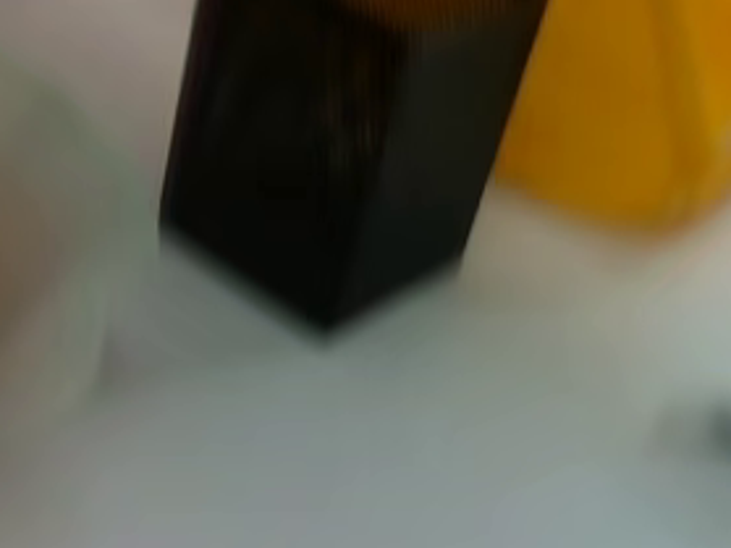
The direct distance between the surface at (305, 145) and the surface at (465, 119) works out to 48 mm.
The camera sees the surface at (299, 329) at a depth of 476 mm.
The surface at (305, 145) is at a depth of 445 mm.
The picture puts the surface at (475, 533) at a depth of 422 mm.
